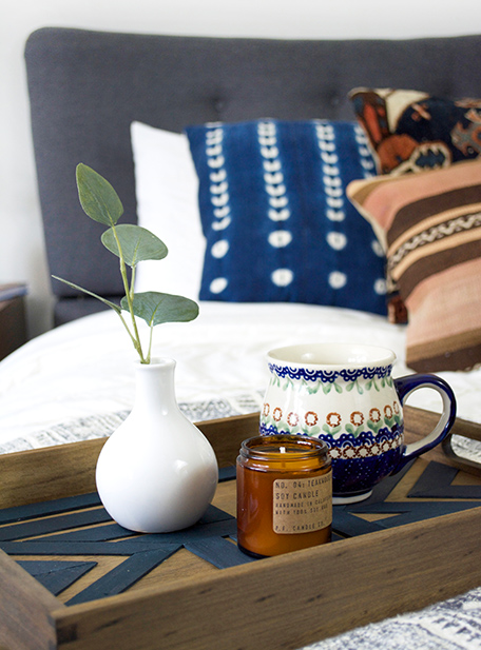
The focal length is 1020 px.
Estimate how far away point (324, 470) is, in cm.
77.4
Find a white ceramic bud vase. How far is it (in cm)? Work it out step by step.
Pixel: (157, 460)
Edge pixels: (155, 532), (157, 359)
Span in pixels = sqrt((157 - 155)**2 + (532 - 359)**2) = 173 px
Actual span ~ 14.0 cm
Distance = focal length * actual span / span in pixels = 1020 * 14.0 / 173 = 82.5 cm
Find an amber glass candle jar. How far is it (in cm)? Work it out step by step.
Pixel: (283, 494)
Edge pixels: (276, 554), (290, 435)
Span in pixels = sqrt((290 - 276)**2 + (554 - 435)**2) = 120 px
Actual span ~ 9.0 cm
Distance = focal length * actual span / span in pixels = 1020 * 9.0 / 120 = 76.5 cm
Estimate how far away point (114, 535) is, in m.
0.823
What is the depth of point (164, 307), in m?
0.842
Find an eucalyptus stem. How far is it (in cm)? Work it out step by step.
Pixel: (129, 256)
Edge pixels: (82, 163), (150, 359)
Span in pixels = sqrt((150 - 82)**2 + (359 - 163)**2) = 207 px
Actual span ~ 16.9 cm
Distance = focal length * actual span / span in pixels = 1020 * 16.9 / 207 = 83.3 cm
